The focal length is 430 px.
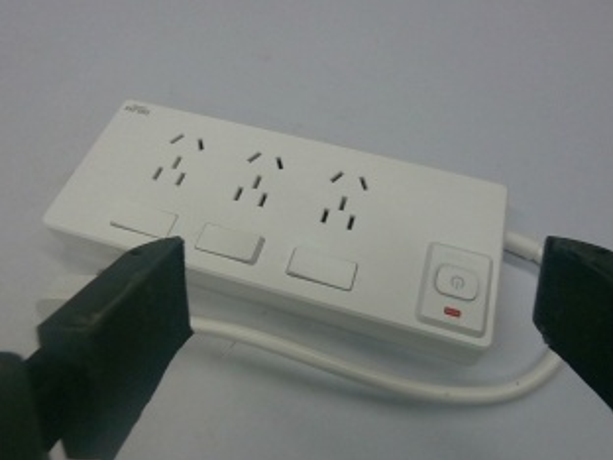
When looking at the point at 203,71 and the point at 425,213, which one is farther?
the point at 203,71

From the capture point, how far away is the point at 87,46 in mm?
307

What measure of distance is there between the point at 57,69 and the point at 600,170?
13.86 inches

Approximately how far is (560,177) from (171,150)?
0.22 metres

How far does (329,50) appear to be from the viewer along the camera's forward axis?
29.7 centimetres

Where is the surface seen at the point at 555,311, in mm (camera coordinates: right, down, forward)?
(54, 18, 90)

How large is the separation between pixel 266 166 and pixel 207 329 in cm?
8.6

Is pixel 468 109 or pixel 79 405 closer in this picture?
pixel 79 405

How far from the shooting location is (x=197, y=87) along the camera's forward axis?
28.2 cm

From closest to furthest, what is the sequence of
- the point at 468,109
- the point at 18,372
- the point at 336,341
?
1. the point at 18,372
2. the point at 336,341
3. the point at 468,109

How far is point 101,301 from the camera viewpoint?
71 mm

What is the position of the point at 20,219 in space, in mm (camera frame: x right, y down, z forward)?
(-155, -6, 236)

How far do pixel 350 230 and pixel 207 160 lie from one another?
83 mm

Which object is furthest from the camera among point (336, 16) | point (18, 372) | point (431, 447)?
point (336, 16)

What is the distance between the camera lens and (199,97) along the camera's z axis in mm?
277

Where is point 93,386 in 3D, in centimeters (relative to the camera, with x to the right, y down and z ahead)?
(-3.2, 2.4, 6.5)

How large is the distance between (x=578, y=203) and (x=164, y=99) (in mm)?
257

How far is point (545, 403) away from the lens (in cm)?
18.2

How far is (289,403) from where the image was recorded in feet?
0.61

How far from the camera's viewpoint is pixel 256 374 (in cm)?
19.3

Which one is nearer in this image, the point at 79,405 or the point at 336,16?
the point at 79,405

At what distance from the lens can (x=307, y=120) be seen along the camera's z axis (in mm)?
265

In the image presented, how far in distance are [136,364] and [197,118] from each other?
0.600 feet
